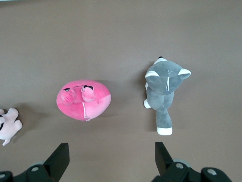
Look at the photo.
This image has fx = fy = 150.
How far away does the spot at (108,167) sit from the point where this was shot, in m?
The spot at (108,167) sits about 0.630 metres away.
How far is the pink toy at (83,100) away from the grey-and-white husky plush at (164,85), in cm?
About 25.2 centimetres, straight-line.
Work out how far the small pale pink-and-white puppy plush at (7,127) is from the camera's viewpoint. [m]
Looks like 0.551 metres.
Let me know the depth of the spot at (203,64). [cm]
Approximately 59.6 centimetres.
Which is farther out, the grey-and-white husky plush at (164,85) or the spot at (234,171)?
That would be the spot at (234,171).
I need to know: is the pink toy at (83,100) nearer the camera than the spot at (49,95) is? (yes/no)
yes
